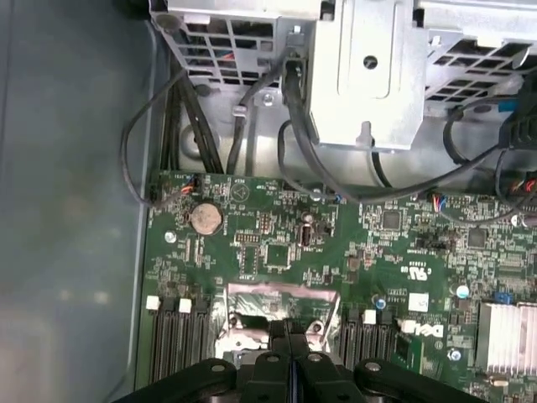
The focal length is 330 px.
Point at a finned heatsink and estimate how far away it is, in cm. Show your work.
Pixel: (508, 336)
Edges: (506, 373), (508, 305)
Size in pixels = √((508 - 506)² + (373 - 305)²) = 68 px
Real size ≈ 4.3 cm
Distance from the camera = focal length × real size / size in pixels = 330 × 4.3 / 68 = 20.9 cm
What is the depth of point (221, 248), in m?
0.22
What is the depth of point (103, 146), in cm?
15.9
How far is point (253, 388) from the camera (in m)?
0.09
